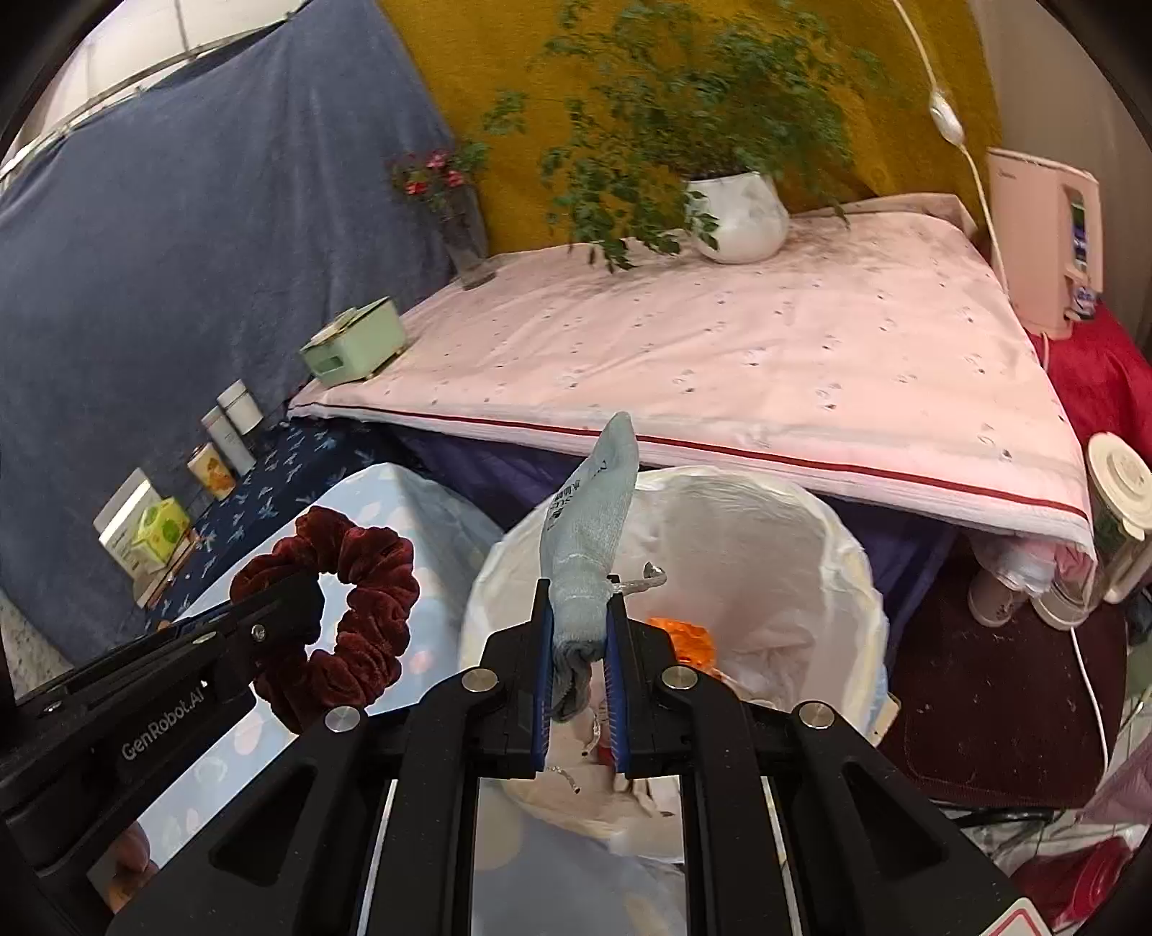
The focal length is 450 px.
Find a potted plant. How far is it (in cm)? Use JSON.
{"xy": [698, 111], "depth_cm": 38.4}
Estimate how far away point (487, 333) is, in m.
0.689
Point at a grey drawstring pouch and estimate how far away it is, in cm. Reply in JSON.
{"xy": [590, 508], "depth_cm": 14.3}
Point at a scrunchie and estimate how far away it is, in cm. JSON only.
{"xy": [297, 684], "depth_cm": 11.8}
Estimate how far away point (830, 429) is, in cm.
26.9
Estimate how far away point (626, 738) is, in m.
0.066
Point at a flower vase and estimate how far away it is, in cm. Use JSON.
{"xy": [474, 268], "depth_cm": 106.7}
